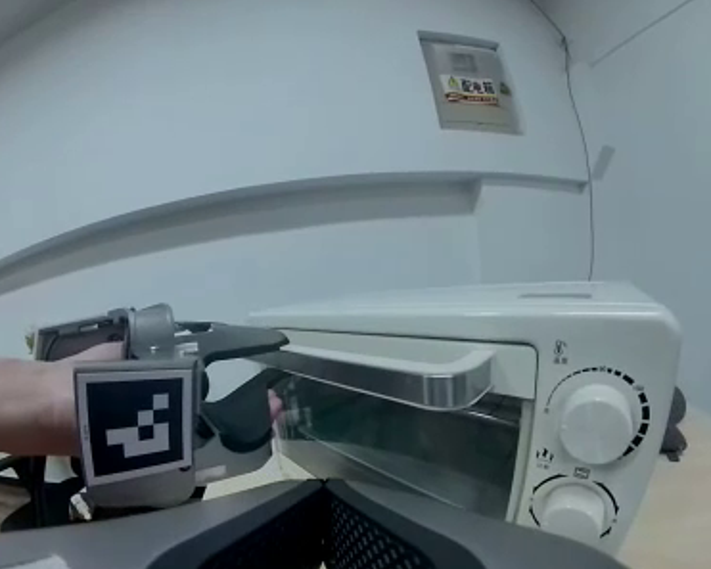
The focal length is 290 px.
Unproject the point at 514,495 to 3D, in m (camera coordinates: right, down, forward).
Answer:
(0.108, 0.131, 0.145)

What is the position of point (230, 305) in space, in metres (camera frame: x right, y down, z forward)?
(-0.541, 0.080, 1.190)

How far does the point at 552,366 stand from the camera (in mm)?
132

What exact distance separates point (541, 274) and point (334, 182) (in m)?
1.046

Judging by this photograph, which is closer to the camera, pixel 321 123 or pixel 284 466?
pixel 284 466

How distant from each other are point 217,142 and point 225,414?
120.5 cm

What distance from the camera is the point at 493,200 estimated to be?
128.6 cm

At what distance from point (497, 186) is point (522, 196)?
140mm

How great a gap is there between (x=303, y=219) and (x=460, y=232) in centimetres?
72.5

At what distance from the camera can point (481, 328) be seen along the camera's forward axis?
6.30 inches

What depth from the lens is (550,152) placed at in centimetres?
128.9

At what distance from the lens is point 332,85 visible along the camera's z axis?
45.00 inches

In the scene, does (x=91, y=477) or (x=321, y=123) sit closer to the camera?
(x=91, y=477)

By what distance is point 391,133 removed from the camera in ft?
3.843

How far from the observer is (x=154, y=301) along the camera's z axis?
1.130 meters

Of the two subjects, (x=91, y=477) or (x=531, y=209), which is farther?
(x=531, y=209)

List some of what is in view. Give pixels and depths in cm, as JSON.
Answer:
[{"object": "silver handle", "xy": [389, 372], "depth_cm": 15.8}]

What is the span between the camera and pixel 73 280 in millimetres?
1058
